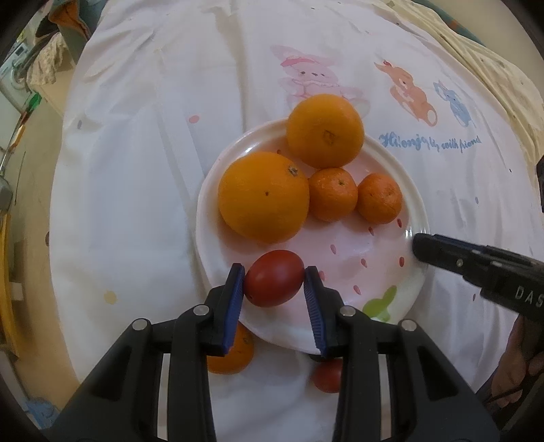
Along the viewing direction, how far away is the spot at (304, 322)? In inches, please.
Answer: About 5.4 inches.
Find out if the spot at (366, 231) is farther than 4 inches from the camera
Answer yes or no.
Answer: Yes.
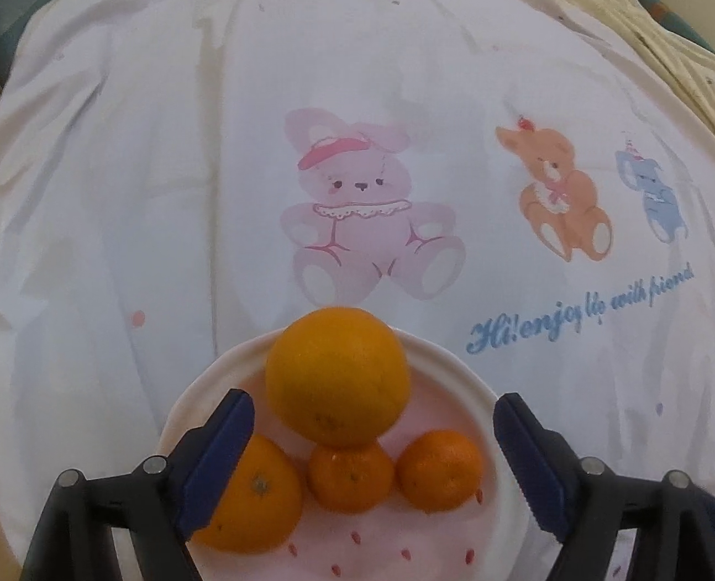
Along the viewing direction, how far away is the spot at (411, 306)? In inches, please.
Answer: About 7.7 inches.
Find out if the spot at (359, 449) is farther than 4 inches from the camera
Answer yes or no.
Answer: Yes.
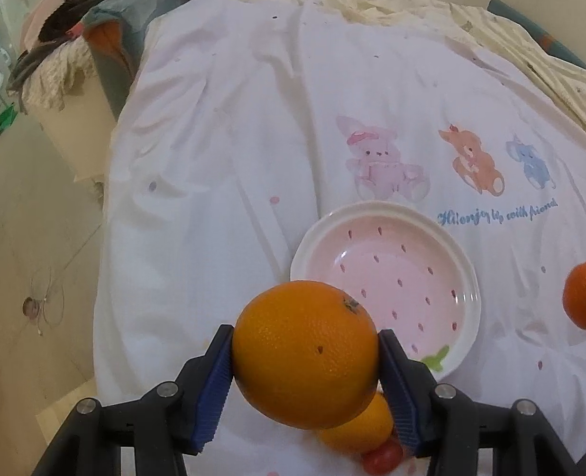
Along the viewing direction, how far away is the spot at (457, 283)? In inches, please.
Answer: About 11.1 inches.
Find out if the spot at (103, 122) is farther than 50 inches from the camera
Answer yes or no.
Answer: No.
